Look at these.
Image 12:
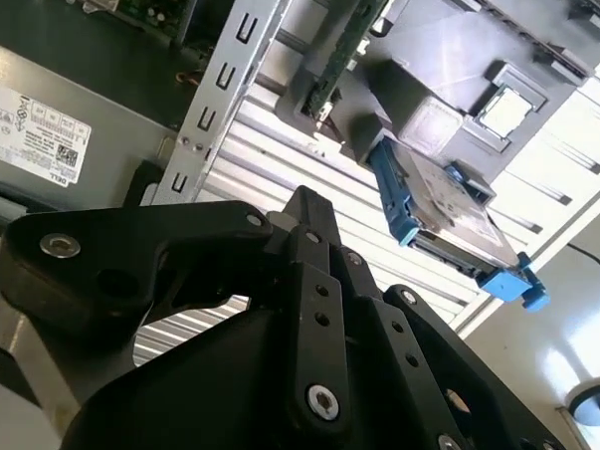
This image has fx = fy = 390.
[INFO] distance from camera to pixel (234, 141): 0.367 metres
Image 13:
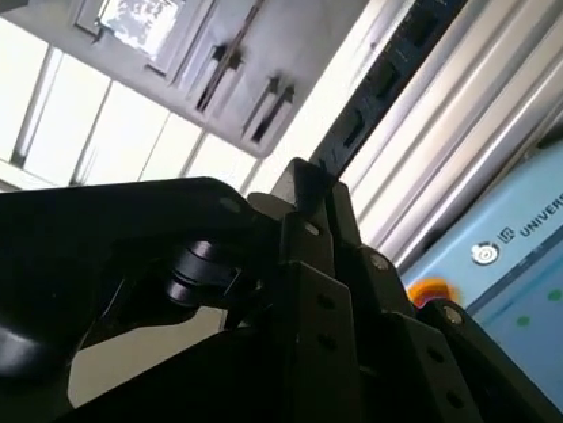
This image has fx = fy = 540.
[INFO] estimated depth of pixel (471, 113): 0.326 metres
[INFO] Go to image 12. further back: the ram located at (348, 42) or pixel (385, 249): Pixel (385, 249)
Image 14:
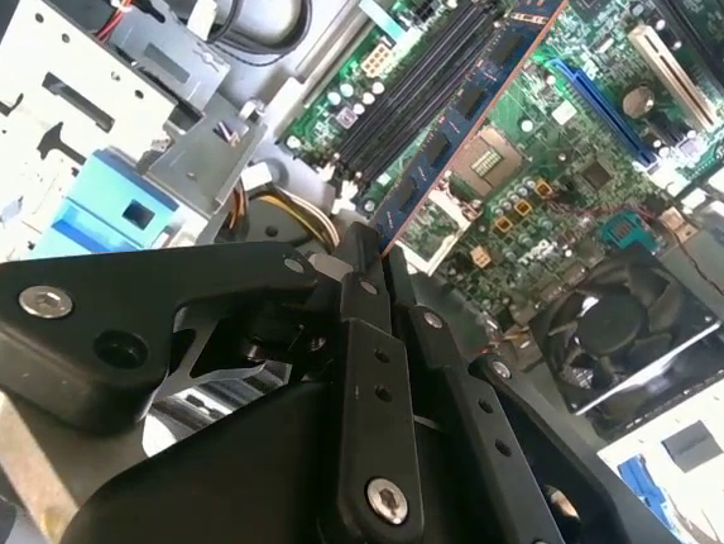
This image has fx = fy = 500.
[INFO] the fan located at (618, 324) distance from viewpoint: 0.305 metres
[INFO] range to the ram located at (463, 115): 0.153 metres
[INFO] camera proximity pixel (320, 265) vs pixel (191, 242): Pixel (320, 265)
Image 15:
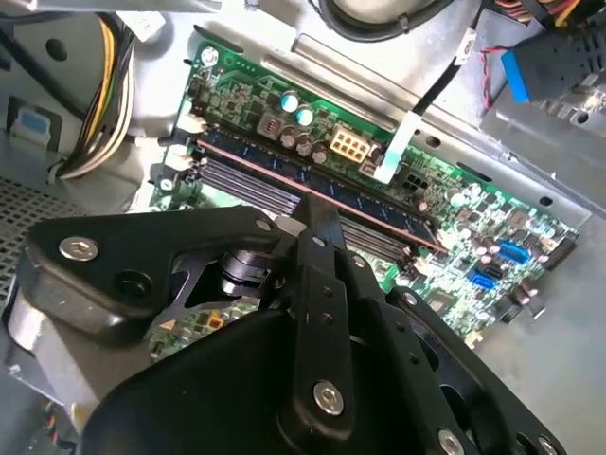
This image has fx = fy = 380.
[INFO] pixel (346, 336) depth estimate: 0.079 metres
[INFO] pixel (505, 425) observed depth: 0.079 metres
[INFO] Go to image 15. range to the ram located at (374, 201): 0.202 metres
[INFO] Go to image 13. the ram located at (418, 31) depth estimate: 0.140 metres
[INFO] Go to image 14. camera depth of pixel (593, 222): 0.379 metres
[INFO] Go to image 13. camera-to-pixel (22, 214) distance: 0.083 metres
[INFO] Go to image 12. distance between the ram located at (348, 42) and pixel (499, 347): 1.817 metres
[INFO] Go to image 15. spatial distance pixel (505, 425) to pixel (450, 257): 0.166 metres
